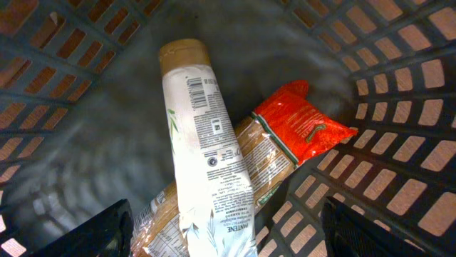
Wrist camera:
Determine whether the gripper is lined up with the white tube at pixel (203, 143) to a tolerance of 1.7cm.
no
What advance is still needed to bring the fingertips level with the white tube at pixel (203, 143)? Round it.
~10cm
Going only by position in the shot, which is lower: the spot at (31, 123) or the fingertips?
the fingertips
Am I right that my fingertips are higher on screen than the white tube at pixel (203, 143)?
no
